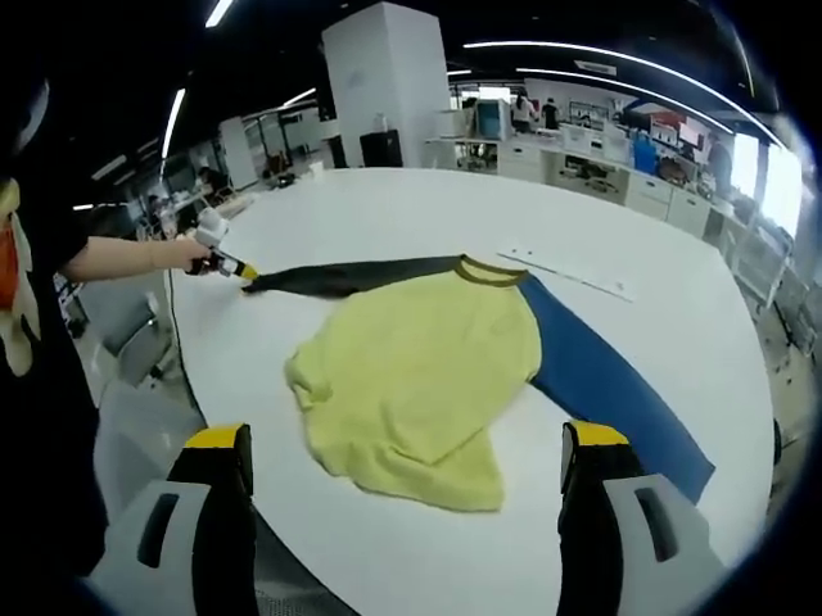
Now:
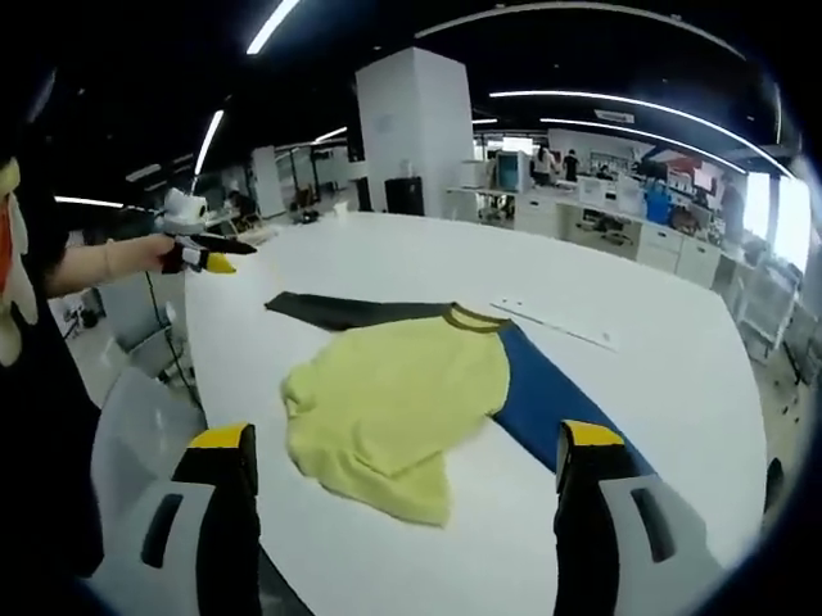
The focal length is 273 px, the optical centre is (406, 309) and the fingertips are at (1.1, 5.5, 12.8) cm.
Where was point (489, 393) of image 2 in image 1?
[522, 354]
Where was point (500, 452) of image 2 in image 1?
[544, 419]
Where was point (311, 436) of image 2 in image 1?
[334, 429]
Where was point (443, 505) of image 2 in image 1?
[496, 487]
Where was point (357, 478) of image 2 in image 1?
[396, 471]
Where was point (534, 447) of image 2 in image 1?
[578, 411]
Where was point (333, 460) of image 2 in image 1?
[365, 454]
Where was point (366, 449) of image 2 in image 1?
[401, 436]
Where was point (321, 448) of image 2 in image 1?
[348, 442]
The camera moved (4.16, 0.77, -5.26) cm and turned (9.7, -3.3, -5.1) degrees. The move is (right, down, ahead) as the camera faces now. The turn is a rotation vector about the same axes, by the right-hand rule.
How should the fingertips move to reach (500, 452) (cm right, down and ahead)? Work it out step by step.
Same point in image 1: (544, 419)
Lens distortion: too large to triangulate
Depth by eye ≈ 27.3 cm
Right of the camera ≈ 11.0 cm
Down from the camera ≈ 16.7 cm
Offset = (right, down, depth) - fingertips = (11.0, 16.7, 27.3) - (1.1, 5.5, 12.8) = (9.9, 11.2, 14.5) cm
Between the fingers? no
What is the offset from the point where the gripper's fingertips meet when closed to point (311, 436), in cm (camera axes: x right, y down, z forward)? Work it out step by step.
Same point in image 1: (334, 429)
Lens distortion: too large to triangulate
Depth by eye ≈ 30.4 cm
Right of the camera ≈ -12.0 cm
Down from the camera ≈ 16.2 cm
Offset = (right, down, depth) - fingertips = (-12.0, 16.2, 30.4) - (1.1, 5.5, 12.8) = (-13.1, 10.7, 17.6) cm
Between the fingers? no
